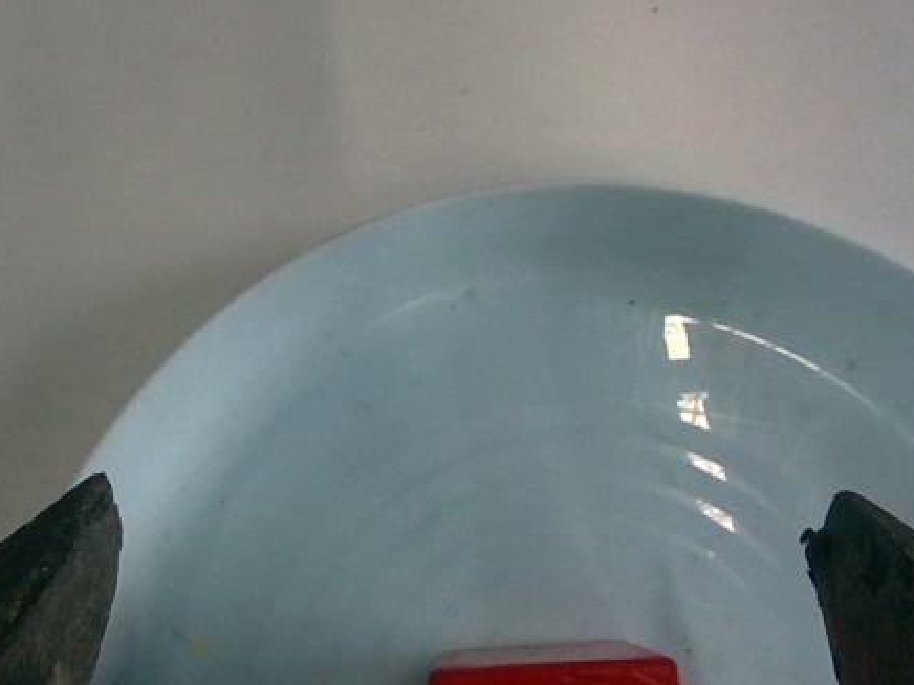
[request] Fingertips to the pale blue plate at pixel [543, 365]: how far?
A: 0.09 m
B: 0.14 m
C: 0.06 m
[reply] C
